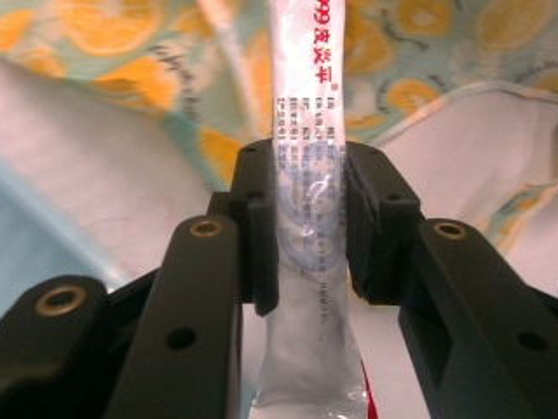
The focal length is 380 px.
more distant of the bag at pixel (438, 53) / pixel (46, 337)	the bag at pixel (438, 53)
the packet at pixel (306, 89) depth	8.9 centimeters
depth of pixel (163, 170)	21.9 centimeters
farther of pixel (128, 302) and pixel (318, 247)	pixel (318, 247)
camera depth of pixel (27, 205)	19.8 centimeters
